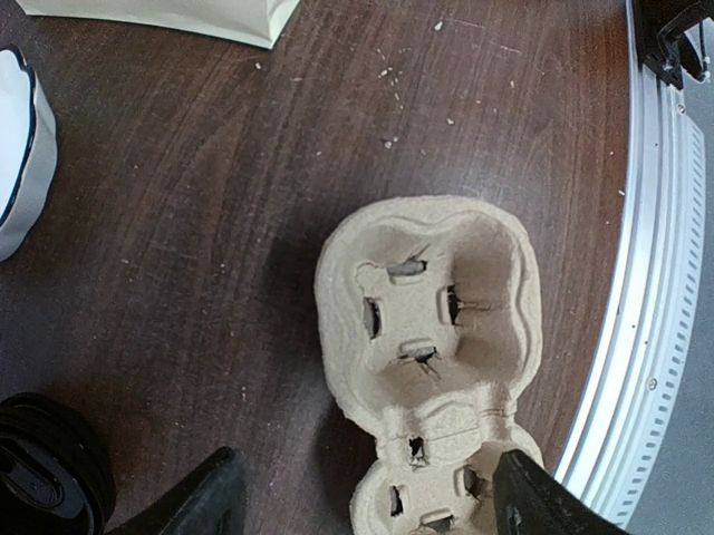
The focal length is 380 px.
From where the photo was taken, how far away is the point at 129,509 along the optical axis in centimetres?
16.3

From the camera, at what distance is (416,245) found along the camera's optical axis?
17.1cm

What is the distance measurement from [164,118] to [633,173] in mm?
337

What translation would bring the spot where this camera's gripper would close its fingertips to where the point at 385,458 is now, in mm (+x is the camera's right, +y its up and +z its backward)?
(7, -28, -63)

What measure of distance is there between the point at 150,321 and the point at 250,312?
55 mm

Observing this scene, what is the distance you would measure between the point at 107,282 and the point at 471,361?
0.659ft

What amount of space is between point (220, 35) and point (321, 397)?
0.217 metres

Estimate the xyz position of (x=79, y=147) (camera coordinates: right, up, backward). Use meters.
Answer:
(-0.167, 0.076, -0.166)

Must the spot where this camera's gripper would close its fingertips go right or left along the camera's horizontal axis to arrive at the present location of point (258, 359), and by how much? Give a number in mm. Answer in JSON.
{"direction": "left", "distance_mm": 57}

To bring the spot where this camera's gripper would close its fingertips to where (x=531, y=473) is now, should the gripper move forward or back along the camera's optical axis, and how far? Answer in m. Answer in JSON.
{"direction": "back", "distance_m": 0.017}

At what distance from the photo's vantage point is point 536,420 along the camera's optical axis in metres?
0.217

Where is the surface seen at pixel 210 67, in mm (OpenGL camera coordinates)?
(-91, 123, -183)

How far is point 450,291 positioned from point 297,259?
0.085m

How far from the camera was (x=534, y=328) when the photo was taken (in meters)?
0.167

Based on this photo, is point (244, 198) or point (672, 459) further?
point (672, 459)

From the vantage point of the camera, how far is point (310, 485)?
18.7cm

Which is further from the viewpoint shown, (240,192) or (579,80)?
(579,80)

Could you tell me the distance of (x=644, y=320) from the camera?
0.240 metres

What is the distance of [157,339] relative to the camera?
0.174 m

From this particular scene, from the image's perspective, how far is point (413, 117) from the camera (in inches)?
8.13

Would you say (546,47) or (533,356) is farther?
(546,47)

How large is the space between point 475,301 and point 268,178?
12.6 cm

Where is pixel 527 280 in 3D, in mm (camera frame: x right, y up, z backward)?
(76, -1, -167)

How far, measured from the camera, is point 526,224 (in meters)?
0.219

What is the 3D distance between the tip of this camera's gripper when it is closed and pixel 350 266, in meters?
0.090
